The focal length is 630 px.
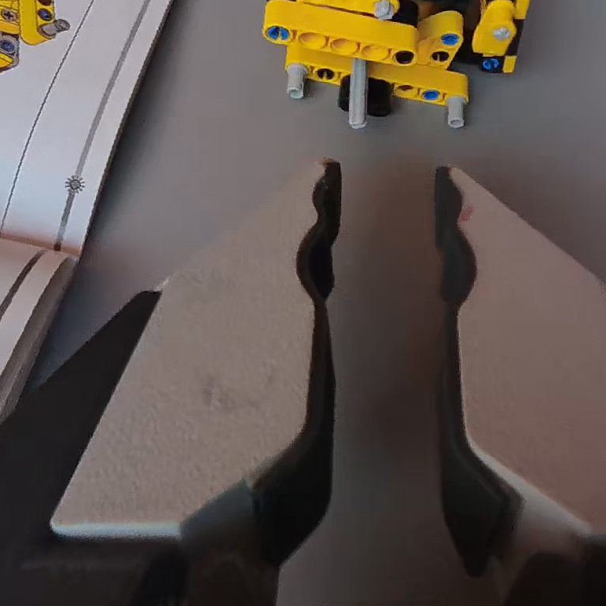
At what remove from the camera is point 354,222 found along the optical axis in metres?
0.171

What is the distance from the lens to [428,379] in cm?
16.3

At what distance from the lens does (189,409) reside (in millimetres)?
81

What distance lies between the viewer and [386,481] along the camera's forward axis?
0.155 meters

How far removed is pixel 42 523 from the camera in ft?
0.236

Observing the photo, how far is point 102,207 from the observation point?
0.162m

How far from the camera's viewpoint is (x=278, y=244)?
106mm

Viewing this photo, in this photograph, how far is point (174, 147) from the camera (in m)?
0.168

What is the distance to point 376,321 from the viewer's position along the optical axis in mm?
164
